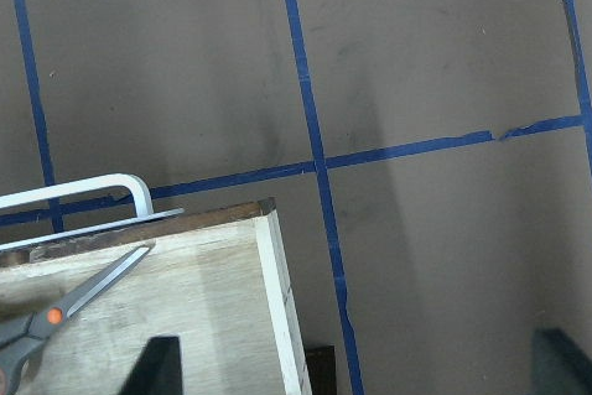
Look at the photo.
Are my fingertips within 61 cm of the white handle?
yes
